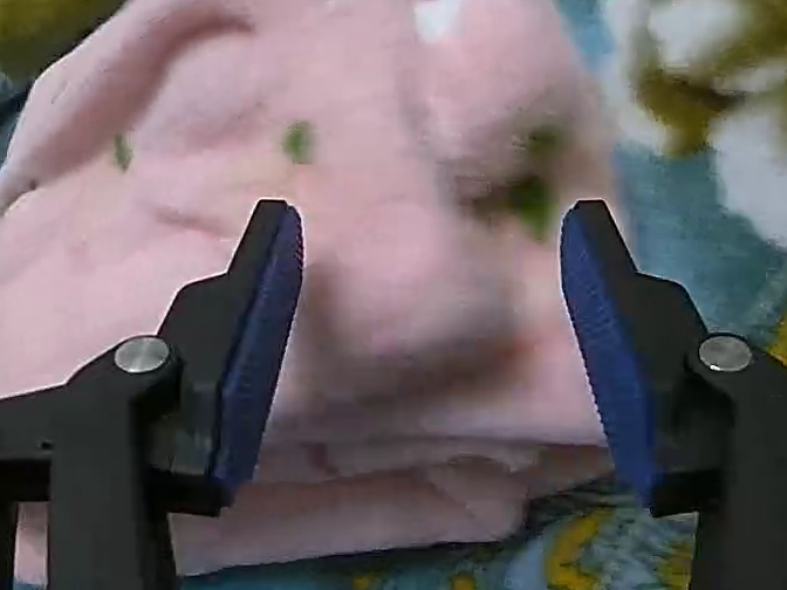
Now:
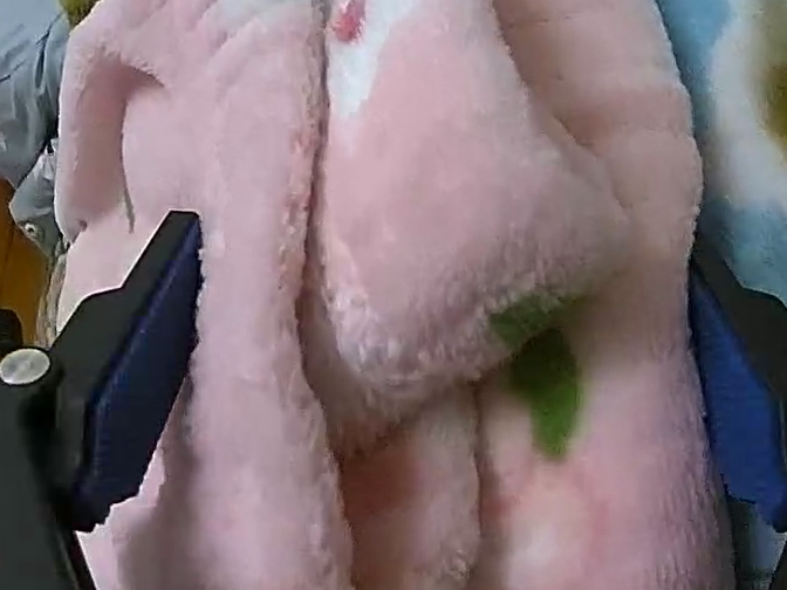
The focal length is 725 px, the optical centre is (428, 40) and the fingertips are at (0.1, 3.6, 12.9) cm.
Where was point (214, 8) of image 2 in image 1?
out of view
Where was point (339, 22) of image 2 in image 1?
out of view
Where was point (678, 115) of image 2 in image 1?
[587, 86]
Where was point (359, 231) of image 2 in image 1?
[456, 90]
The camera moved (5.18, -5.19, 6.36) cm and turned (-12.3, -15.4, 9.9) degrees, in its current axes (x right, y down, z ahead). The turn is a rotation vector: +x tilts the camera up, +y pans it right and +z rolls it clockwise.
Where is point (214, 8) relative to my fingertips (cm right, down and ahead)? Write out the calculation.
Same point in image 1: out of view, so can't triangulate
Depth ≈ 12.1 cm
Right of the camera = (x - centre x) · depth / focal length = (214 - 428) · 12.1 / 725 = -3.6 cm
Down from the camera = (y - centre y) · depth / focal length = (8 - 40) · 12.1 / 725 = -0.5 cm
Offset = (right, down, depth) - fingertips = (-3.6, -0.5, 12.1) - (0.1, 3.6, 12.9) = (-3.7, -4.1, -0.8) cm
Between the fingers? no
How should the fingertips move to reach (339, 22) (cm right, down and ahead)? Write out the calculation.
Same point in image 1: out of view, so can't triangulate
Depth ≈ 11.3 cm
Right of the camera = (x - centre x) · depth / focal length = (339 - 428) · 11.3 / 725 = -1.4 cm
Down from the camera = (y - centre y) · depth / focal length = (22 - 40) · 11.3 / 725 = -0.3 cm
Offset = (right, down, depth) - fingertips = (-1.4, -0.3, 11.3) - (0.1, 3.6, 12.9) = (-1.5, -3.9, -1.6) cm
Between the fingers? no
